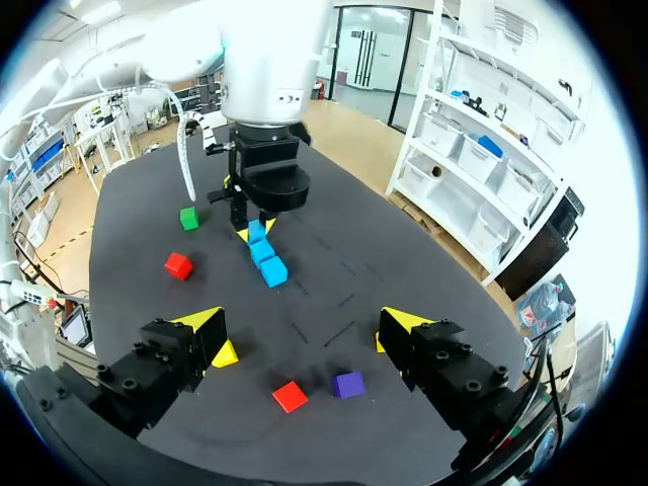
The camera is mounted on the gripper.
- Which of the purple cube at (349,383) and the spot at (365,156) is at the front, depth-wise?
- The purple cube at (349,383)
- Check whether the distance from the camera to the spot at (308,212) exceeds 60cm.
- No
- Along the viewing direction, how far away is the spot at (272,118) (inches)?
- 6.9in
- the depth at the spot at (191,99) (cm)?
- 232.6cm
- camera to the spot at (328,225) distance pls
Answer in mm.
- 410mm
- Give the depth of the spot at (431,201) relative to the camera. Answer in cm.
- 144.9cm
